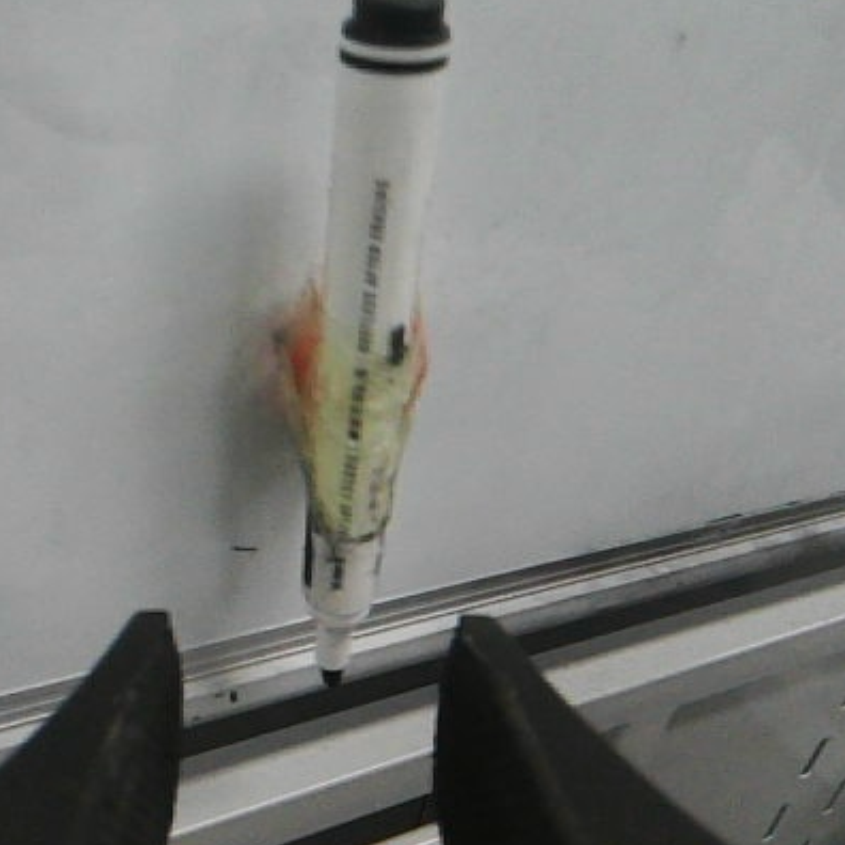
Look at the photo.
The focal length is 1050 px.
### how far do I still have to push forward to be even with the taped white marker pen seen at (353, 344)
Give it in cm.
6.3 cm

